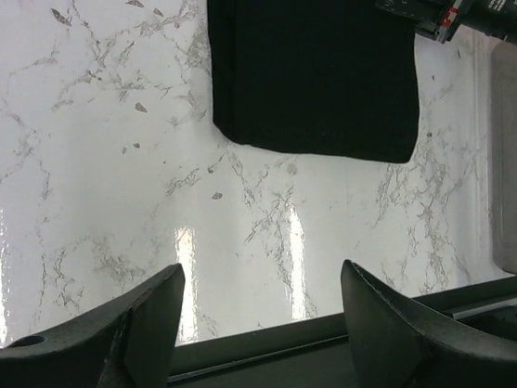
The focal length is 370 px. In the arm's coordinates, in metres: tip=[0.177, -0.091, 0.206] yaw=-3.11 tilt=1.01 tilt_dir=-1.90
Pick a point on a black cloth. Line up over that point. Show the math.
Black cloth: at (314, 76)
Where the gripper would land: (153, 251)
Error right in the image ≈ 0.165 m
Error up in the image ≈ 0.188 m
Image right, in the arm's axes = (cos(yaw), sin(yaw)) = (cos(-3.11), sin(-3.11)) = (-1.000, -0.032)
Image up, in the arm's axes = (-sin(yaw), cos(yaw)) = (0.032, -1.000)
Move = error right × image right + error up × image up = 0.165 × (-1.000, -0.032) + 0.188 × (0.032, -1.000) = (-0.159, -0.193) m
Goal = tip + move = (0.177, -0.091) + (-0.159, -0.193) = (0.018, -0.284) m
Length of the move = √((-0.159)² + (-0.193)²) = 0.250 m
Lined up before the move (within 0.02 m)? 0.250 ≥ 0.02, so no
